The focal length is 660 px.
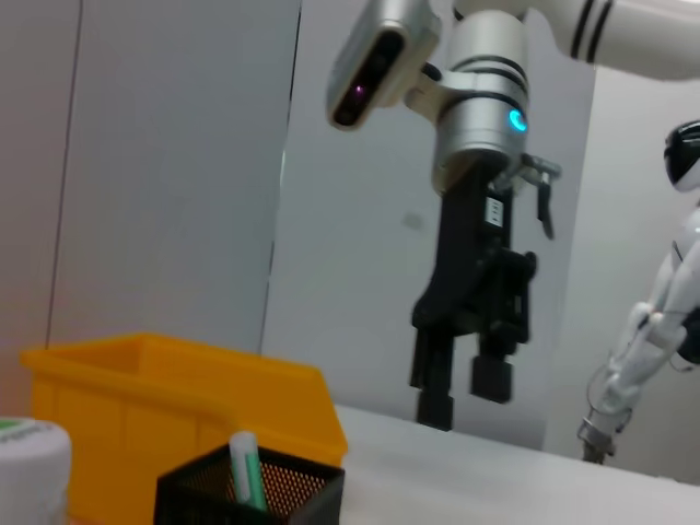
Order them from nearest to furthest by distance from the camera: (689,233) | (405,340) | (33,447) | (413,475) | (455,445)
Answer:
1. (33,447)
2. (413,475)
3. (455,445)
4. (405,340)
5. (689,233)

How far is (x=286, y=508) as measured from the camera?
0.374 meters

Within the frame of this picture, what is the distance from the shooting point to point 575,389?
2567 mm

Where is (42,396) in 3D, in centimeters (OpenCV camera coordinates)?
(-22.1, 9.6, 49.4)

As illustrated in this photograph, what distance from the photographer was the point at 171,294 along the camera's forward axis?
732 mm

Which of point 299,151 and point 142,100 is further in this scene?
point 299,151

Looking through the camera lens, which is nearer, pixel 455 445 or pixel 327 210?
pixel 455 445

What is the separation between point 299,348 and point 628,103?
2.031 m

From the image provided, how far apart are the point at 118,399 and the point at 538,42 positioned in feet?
2.191

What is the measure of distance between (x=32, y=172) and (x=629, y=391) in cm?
171.6

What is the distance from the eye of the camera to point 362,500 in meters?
0.598

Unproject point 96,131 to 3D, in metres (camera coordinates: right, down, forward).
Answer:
(-0.216, -0.118, 0.591)

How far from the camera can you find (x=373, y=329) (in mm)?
914

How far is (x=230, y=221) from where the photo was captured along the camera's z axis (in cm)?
83.0

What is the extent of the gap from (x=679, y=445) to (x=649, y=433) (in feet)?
0.354

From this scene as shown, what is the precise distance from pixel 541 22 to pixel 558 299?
0.348 metres

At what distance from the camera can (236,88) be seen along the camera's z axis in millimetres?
801

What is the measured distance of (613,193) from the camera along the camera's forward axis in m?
2.506

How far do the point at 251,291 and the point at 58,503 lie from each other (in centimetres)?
74.6

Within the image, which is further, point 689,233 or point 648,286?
point 648,286

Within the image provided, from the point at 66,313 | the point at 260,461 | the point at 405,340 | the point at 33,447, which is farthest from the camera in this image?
the point at 405,340

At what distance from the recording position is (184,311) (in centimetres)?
76.1

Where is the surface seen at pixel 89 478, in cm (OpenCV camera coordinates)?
(-18.2, 15.3, 48.3)
